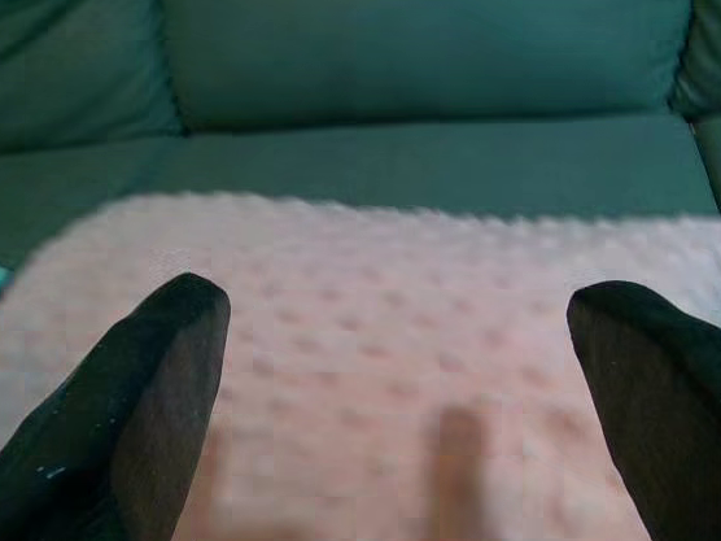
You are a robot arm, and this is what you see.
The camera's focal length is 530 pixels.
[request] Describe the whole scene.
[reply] A green sofa with back cushions fills the background. In front of it is a blurry, pale pink surface with a bumpy, dimpled texture, and a dark gripper finger reaches in from each side. A brownish shadow or blurred shape shows on the pink surface near the bottom.
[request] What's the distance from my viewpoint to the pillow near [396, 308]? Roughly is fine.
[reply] About 0.22 m
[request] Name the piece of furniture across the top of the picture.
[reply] A green sofa
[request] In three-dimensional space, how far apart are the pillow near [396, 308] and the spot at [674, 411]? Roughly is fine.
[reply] About 0.15 m
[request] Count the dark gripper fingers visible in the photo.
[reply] There are two dark gripper fingers.
